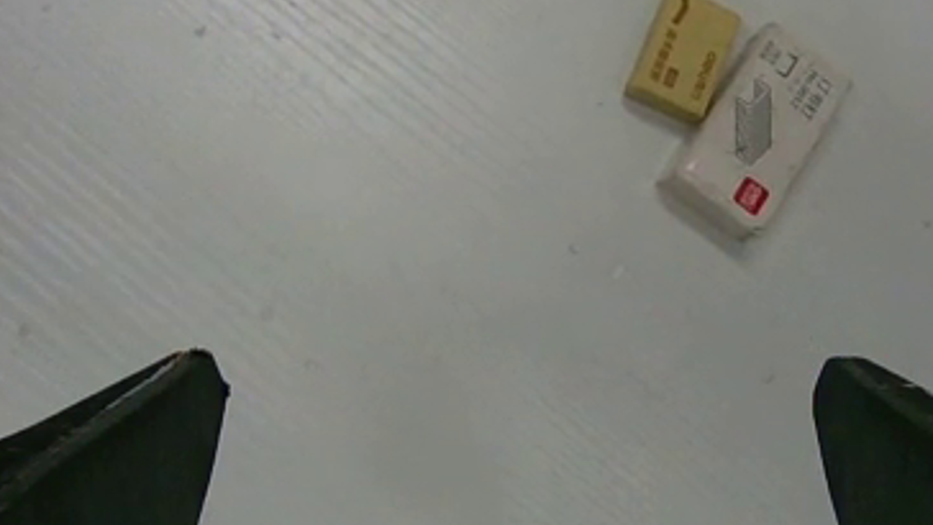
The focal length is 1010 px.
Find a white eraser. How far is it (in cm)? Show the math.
Location: (734, 175)
Endpoints: (706, 216), (811, 51)
Apparent size = sqrt((811 - 706)^2 + (216 - 51)^2) = 196 px
Physical size: about 5.5 cm
Depth = focal length * physical size / apparent size = 1010 * 5.5 / 196 = 28.3 cm
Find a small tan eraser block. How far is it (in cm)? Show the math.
Location: (688, 42)
Endpoints: (647, 39), (721, 69)
Apparent size = sqrt((721 - 647)^2 + (69 - 39)^2) = 80 px
Physical size: about 2.2 cm
Depth = focal length * physical size / apparent size = 1010 * 2.2 / 80 = 27.8 cm
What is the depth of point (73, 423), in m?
0.11
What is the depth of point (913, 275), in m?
0.29
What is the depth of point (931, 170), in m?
0.30
